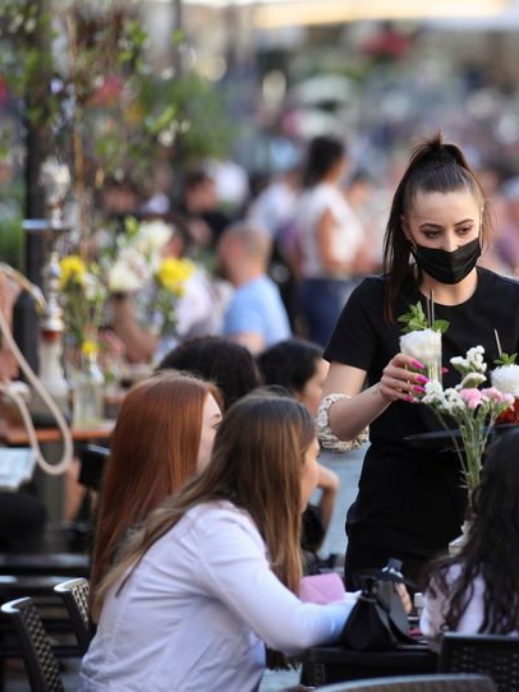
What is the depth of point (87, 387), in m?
14.250
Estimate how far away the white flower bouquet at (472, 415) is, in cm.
760.9
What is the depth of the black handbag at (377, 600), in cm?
706.2
